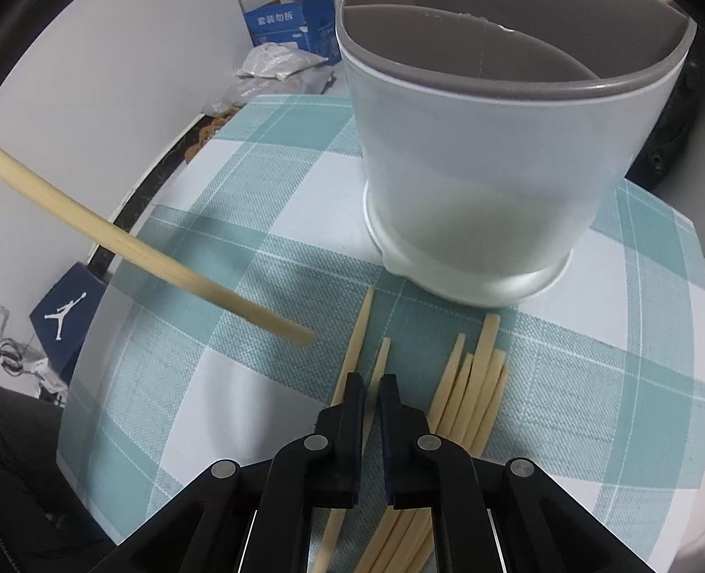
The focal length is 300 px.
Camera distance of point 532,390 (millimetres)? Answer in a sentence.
Measured from the camera, point 532,390 is 111 mm away.

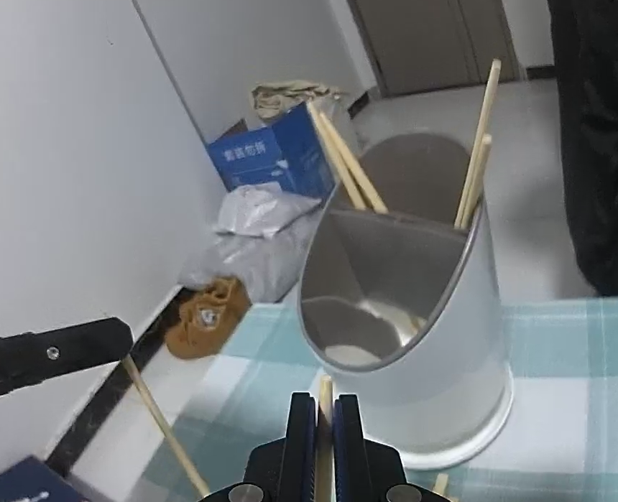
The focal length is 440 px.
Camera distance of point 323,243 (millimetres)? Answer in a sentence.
Measured from the camera, point 323,243 is 271 mm away.

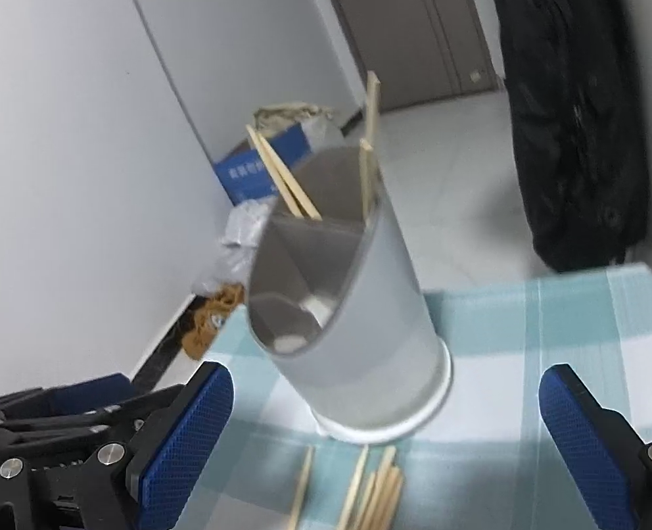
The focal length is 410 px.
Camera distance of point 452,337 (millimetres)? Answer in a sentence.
Measured from the camera, point 452,337 is 315 mm away.

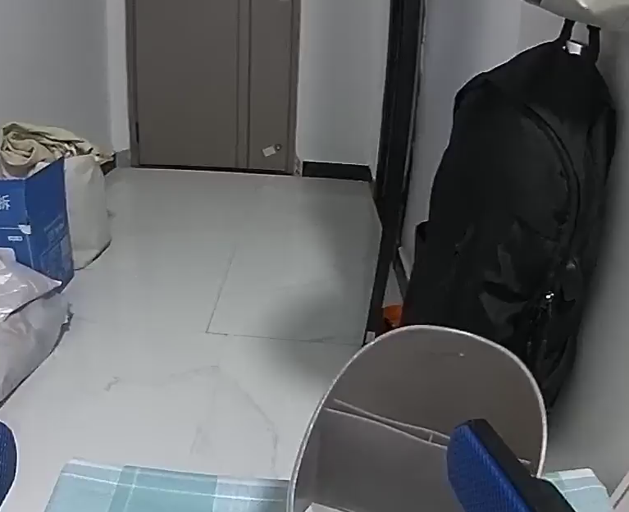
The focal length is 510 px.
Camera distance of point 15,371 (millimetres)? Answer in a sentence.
Measured from the camera, point 15,371 is 915 mm away.

